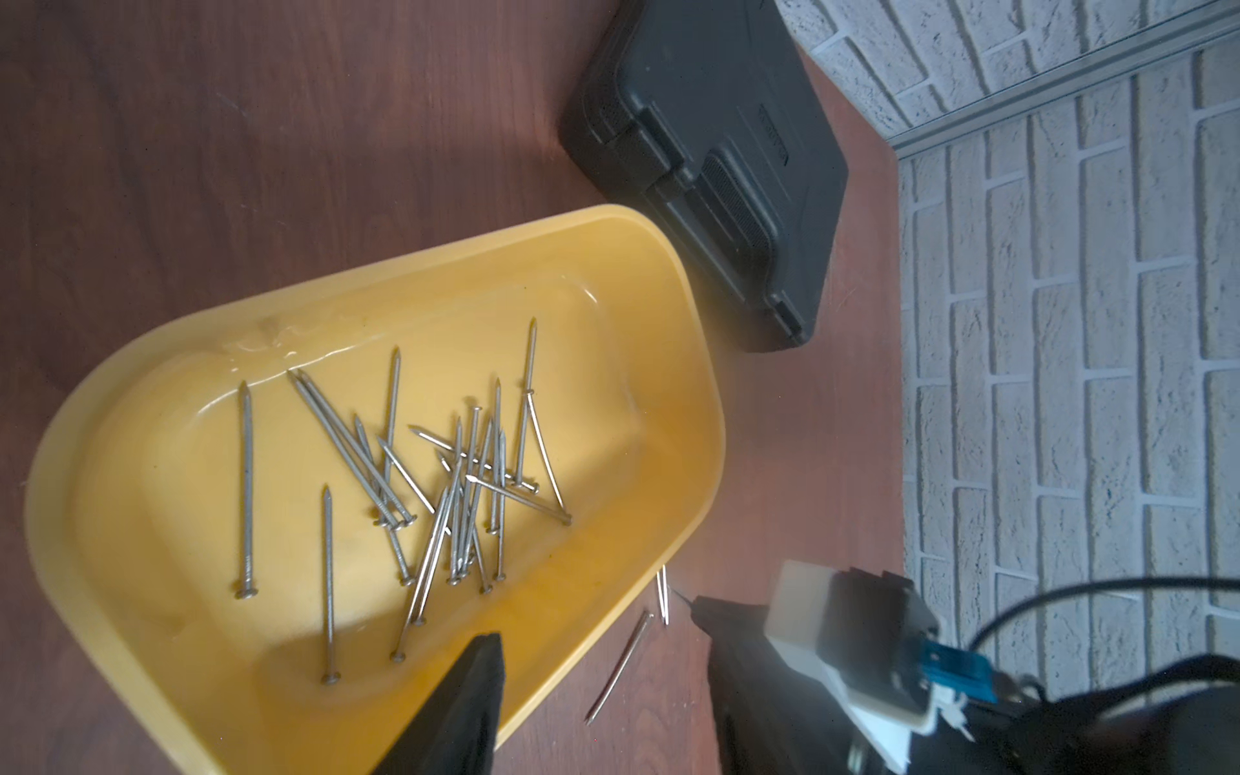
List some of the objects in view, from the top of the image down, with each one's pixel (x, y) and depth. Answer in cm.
1. black plastic case: [706, 120], 25.2 cm
2. yellow plastic tray: [195, 529], 15.6 cm

